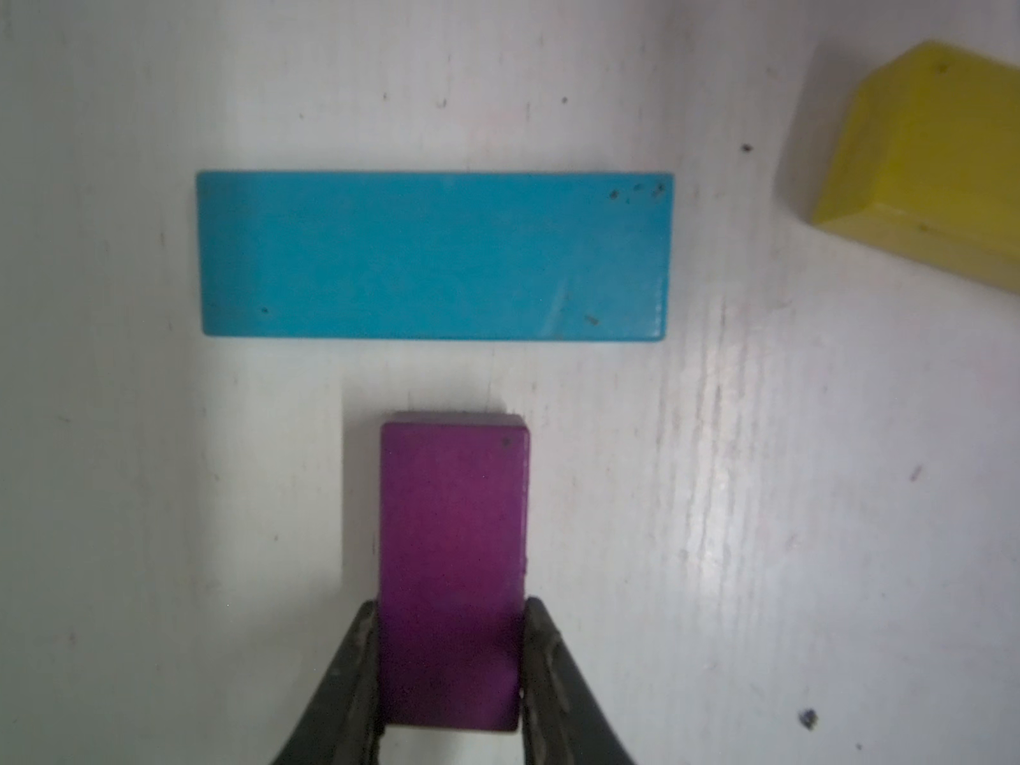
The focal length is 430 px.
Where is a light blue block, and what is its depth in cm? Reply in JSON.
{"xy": [412, 256], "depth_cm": 8.1}
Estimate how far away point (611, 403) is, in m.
0.097
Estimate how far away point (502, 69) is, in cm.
8.9
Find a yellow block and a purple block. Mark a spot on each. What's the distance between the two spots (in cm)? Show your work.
Yellow block: pixel (947, 187), depth ~ 7.8 cm
Purple block: pixel (454, 466), depth ~ 8.2 cm
Difference in the image plane ~ 10.2 cm
Depth difference = 8.2 - 7.8 = 0.4 cm
Total distance = sqrt(difference in the image plane**2 + depth difference**2) = sqrt(10.2**2 + 0.4**2) = 10.2 cm
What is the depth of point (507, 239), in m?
0.080
